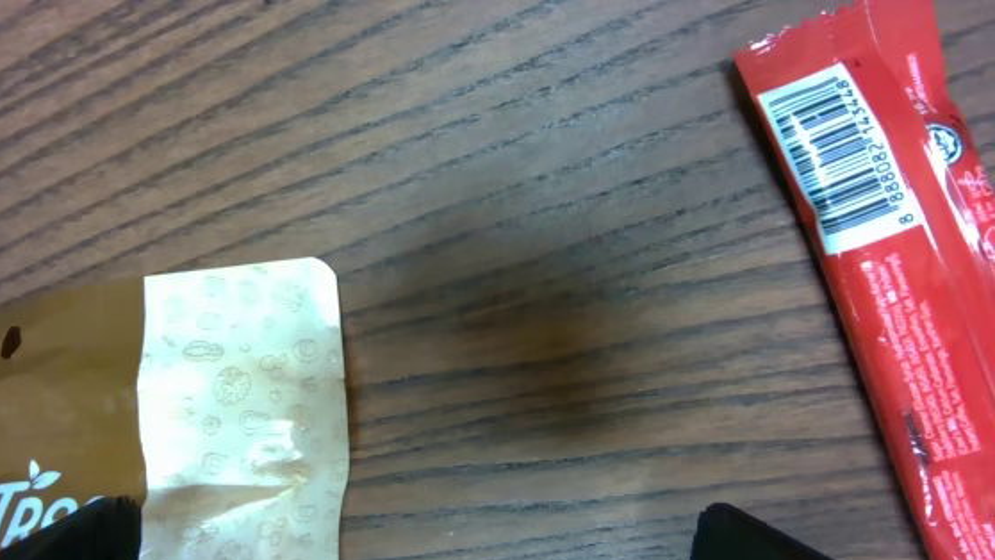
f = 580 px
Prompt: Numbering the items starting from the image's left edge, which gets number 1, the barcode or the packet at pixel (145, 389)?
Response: The packet.

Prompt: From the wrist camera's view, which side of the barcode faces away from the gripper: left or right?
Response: Right.

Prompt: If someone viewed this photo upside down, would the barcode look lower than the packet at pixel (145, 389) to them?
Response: Yes.

